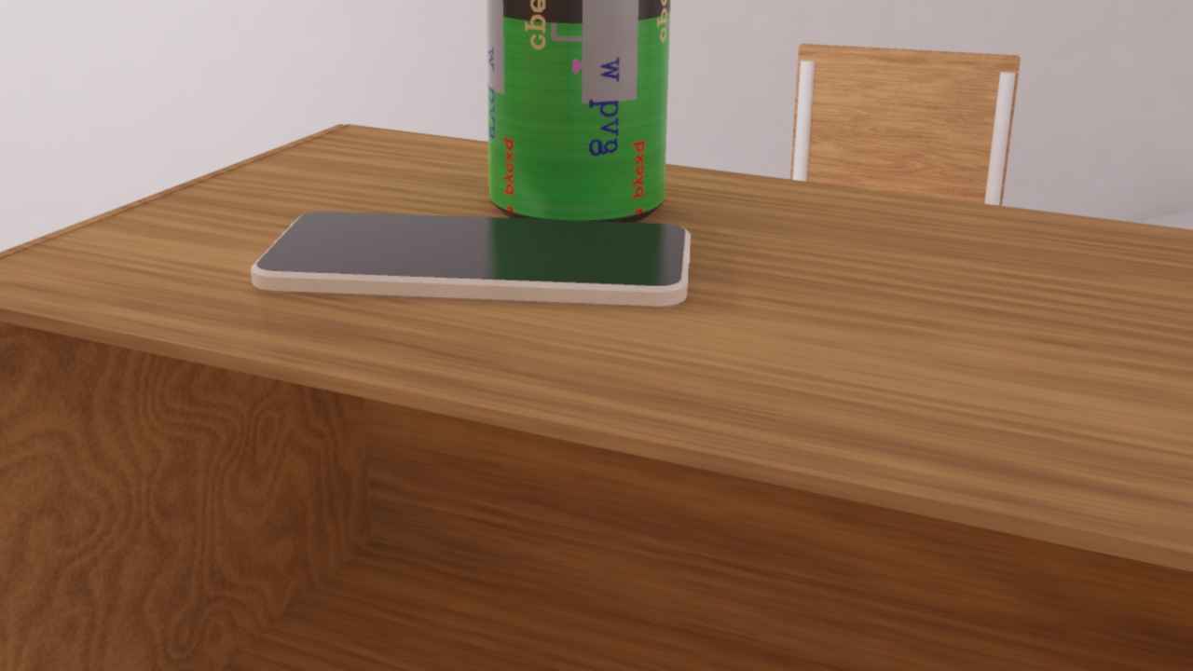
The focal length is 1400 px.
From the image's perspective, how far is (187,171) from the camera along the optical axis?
9.414 feet

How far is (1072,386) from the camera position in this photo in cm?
42.5

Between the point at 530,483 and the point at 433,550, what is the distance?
8.4 cm

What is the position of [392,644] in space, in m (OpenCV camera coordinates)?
(-0.104, 0.158, 0.717)

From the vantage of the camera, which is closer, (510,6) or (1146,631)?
(510,6)

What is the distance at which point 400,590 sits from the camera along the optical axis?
30.06 inches

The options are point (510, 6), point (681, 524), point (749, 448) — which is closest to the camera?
point (749, 448)

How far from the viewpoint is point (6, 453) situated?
0.541 meters

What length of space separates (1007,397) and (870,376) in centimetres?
4.1

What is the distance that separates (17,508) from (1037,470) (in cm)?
39.0

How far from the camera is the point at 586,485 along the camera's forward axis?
736mm

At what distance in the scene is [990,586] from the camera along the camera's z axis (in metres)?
0.660

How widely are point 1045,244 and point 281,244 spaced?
0.295 metres

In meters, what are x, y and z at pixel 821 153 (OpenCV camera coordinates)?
(0.452, -0.366, 2.813)

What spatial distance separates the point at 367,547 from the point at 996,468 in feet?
1.638

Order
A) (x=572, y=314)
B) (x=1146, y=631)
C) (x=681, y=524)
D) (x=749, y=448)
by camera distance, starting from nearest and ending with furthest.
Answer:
1. (x=749, y=448)
2. (x=572, y=314)
3. (x=1146, y=631)
4. (x=681, y=524)

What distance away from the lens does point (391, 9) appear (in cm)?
298.4

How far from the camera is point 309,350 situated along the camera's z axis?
444 mm

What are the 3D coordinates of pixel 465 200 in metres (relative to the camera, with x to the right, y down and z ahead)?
(-0.056, -0.058, 0.599)

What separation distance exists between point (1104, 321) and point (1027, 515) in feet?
0.487

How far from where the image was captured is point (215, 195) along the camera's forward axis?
60.3cm

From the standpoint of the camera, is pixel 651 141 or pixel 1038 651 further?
pixel 1038 651

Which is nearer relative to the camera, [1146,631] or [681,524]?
[1146,631]
